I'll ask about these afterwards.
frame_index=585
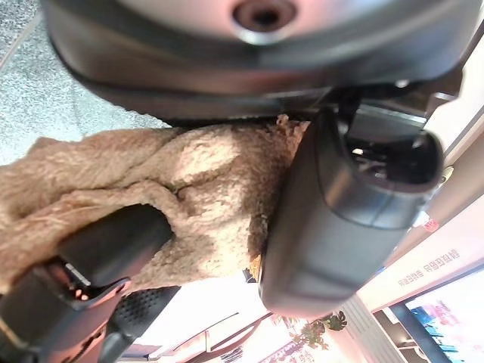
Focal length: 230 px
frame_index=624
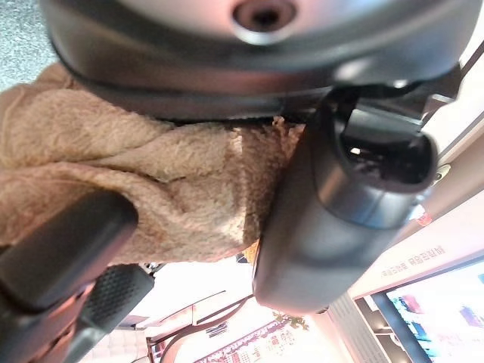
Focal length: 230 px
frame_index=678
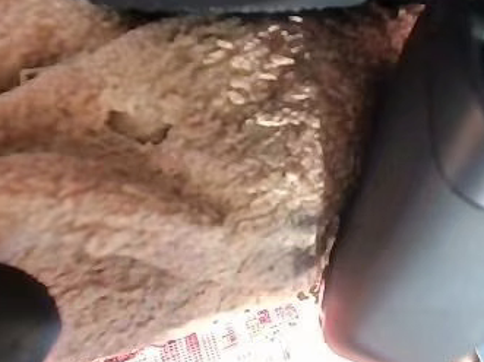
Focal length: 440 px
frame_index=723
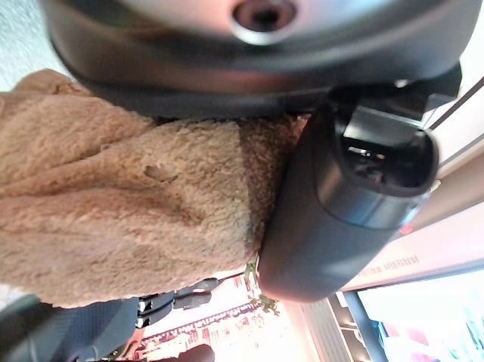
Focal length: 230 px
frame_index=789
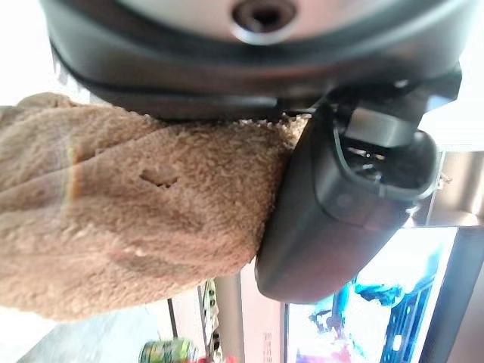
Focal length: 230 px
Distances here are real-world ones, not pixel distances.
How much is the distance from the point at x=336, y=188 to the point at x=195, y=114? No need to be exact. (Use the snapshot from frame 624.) About 2 inches.
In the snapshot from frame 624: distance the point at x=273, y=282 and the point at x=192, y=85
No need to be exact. 3 inches or so.
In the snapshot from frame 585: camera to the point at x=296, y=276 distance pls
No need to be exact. 3 inches, roughly.
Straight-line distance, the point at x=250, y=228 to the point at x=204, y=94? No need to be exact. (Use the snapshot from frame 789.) approx 2 inches
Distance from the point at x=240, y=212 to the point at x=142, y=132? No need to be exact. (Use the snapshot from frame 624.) Best guess: 2 inches.
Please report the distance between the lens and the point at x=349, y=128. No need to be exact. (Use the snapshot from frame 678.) That's 3 inches.
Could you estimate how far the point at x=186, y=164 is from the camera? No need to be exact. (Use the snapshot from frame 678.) That's 3 inches.
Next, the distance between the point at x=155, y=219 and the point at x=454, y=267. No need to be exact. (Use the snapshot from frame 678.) They're about 2 inches apart.
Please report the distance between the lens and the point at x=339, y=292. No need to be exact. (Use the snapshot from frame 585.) Around 3 inches.
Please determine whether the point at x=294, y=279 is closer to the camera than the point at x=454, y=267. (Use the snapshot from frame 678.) no
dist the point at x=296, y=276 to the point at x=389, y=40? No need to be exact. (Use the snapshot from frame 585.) roughly 3 inches
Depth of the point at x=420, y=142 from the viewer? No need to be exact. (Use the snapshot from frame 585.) Estimated at 2 inches.
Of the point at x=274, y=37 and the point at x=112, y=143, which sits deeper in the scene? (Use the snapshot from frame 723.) The point at x=112, y=143, I'd say.
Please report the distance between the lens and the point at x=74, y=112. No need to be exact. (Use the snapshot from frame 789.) Its depth is about 3 inches.
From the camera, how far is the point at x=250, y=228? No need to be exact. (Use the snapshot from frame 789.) 3 inches from the camera.
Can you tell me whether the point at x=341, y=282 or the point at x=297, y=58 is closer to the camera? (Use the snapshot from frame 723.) The point at x=297, y=58 is closest.
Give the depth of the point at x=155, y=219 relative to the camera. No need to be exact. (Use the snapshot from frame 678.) Roughly 3 inches from the viewpoint.
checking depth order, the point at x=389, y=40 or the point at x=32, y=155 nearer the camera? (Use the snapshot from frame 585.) Going with the point at x=389, y=40.
